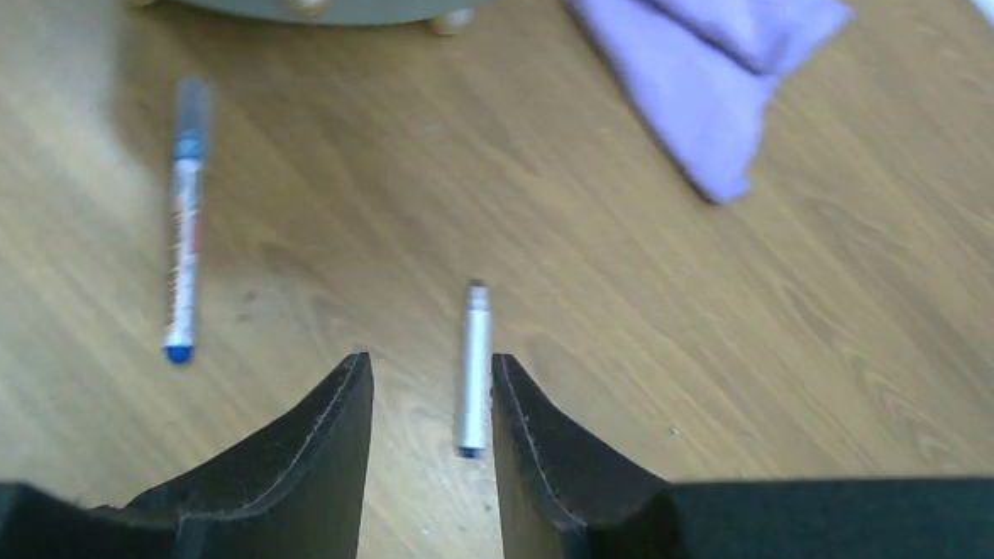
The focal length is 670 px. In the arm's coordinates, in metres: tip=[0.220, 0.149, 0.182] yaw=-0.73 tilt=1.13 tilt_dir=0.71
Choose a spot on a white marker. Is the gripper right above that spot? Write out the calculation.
White marker: pixel (193, 100)
Spot straight below the gripper: (349, 409)
Error right in the image ≈ -0.079 m
Error up in the image ≈ 0.145 m
Image right, in the arm's axes = (cos(yaw), sin(yaw)) = (cos(-0.73), sin(-0.73)) = (0.745, -0.667)
Image up, in the arm's axes = (-sin(yaw), cos(yaw)) = (0.667, 0.745)
Move = error right · image right + error up · image up = -0.079 · (0.745, -0.667) + 0.145 · (0.667, 0.745) = (0.038, 0.161) m
New position = tip + move = (0.220, 0.149) + (0.038, 0.161) = (0.258, 0.310) m
Distance to move = √(0.038² + 0.161²) = 0.165 m
Lined up (within 0.02 m)? 0.165 ≥ 0.02, so no
